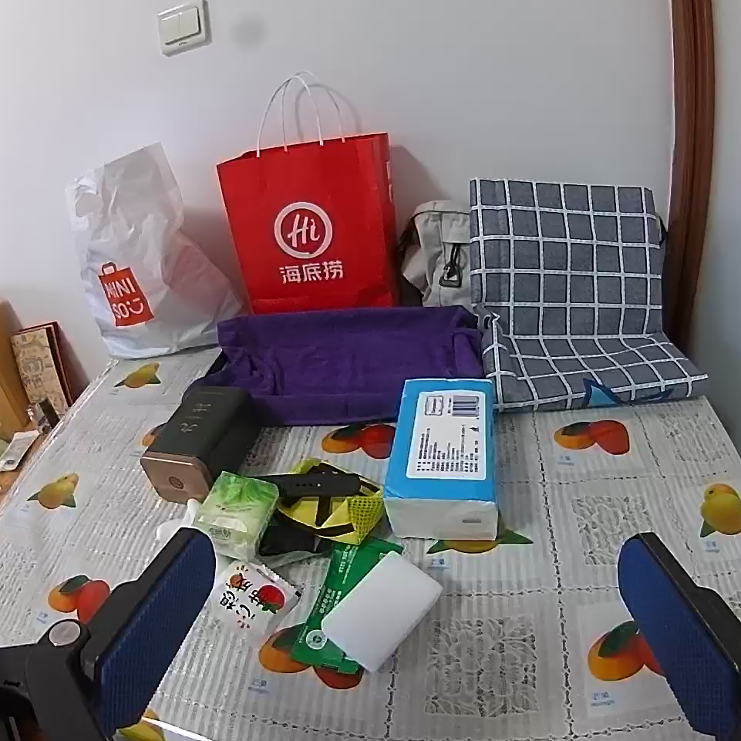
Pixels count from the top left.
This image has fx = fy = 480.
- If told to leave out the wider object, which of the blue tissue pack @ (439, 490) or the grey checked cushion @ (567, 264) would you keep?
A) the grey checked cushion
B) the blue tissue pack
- B) the blue tissue pack
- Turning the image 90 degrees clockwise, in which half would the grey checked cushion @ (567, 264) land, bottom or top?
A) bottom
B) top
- A) bottom
